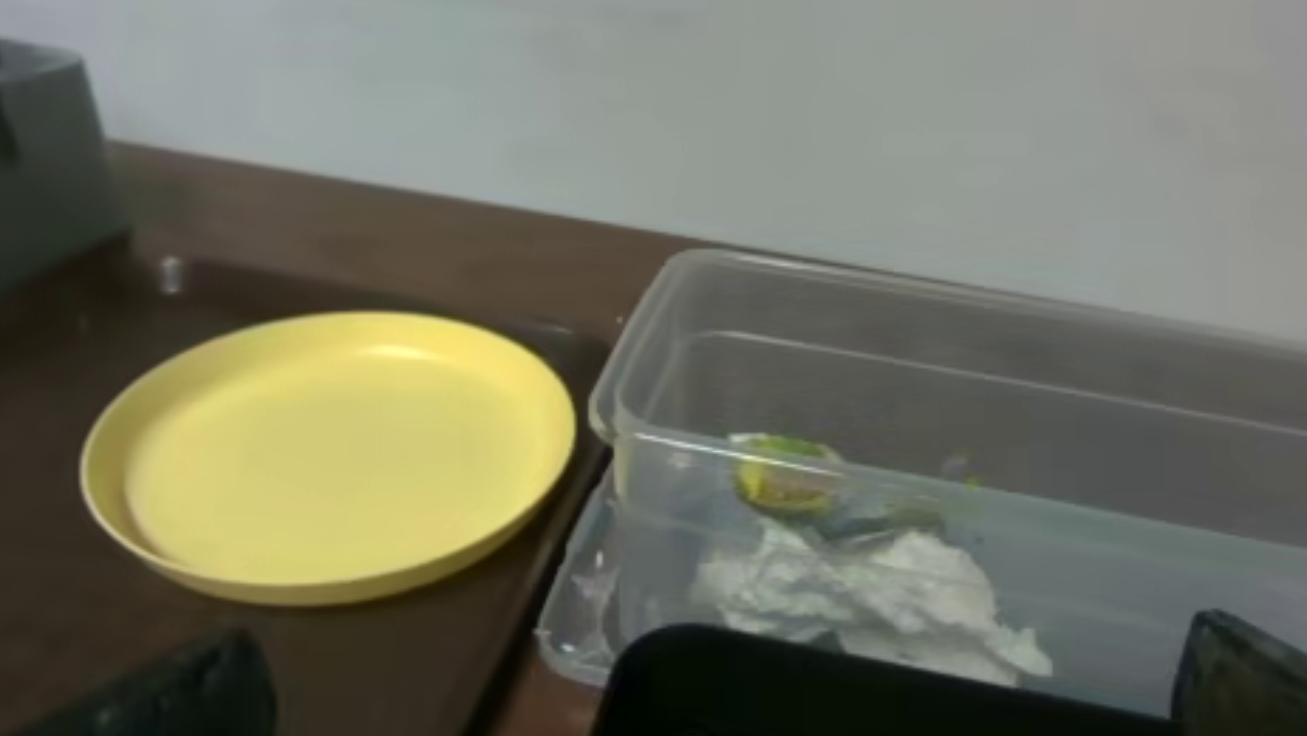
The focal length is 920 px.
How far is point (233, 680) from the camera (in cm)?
9.2
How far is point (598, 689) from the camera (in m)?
0.30
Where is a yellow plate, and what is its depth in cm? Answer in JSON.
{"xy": [326, 457], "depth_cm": 37.8}
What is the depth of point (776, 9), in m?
0.54
